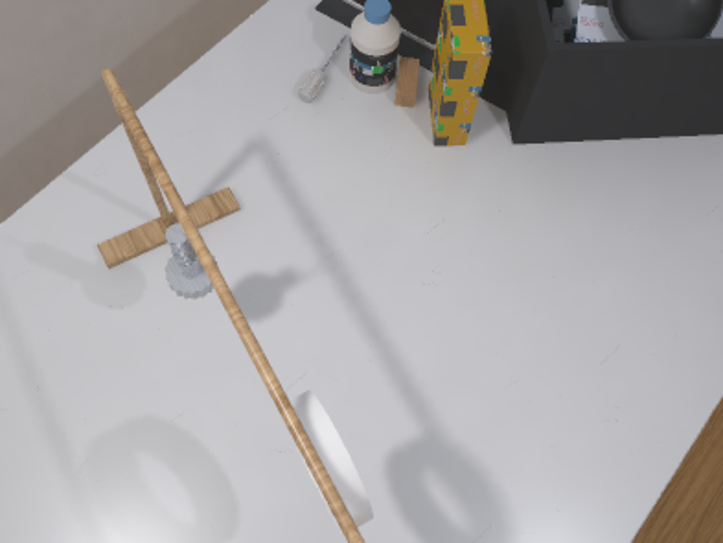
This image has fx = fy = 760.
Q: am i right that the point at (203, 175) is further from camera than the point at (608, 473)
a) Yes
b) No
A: a)
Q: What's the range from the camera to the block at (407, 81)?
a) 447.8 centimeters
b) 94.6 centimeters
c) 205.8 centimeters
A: b)
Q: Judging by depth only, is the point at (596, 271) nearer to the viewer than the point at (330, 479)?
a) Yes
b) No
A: b)
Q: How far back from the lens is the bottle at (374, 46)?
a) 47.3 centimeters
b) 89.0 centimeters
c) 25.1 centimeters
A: b)
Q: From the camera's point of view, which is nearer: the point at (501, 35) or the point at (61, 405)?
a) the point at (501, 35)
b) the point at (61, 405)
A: b)
